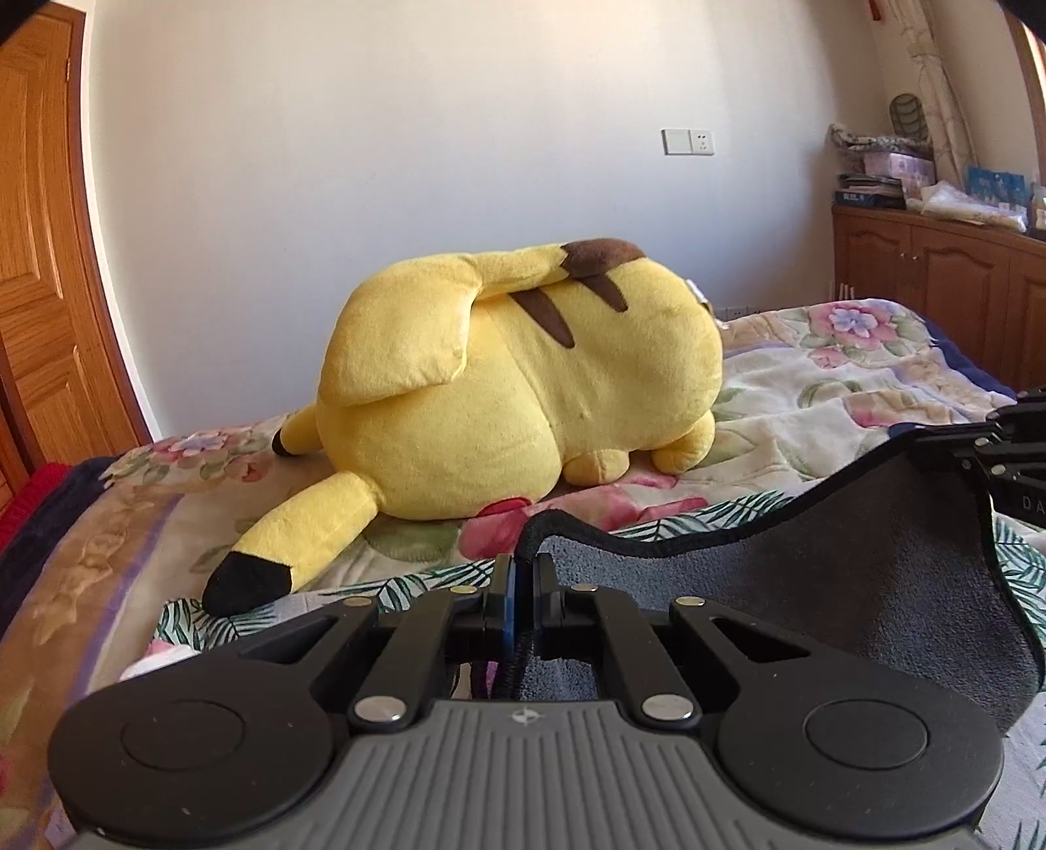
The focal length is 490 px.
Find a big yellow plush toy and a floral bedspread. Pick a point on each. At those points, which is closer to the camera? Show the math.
Big yellow plush toy: pixel (523, 393), depth ≈ 37.6 cm
Floral bedspread: pixel (818, 393), depth ≈ 51.2 cm
Compare the depths: 37.6 < 51.2
Closer: big yellow plush toy
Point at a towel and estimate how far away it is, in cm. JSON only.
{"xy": [818, 602], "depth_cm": 17.2}
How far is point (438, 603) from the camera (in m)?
0.10
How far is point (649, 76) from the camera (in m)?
1.03
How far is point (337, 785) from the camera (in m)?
0.04
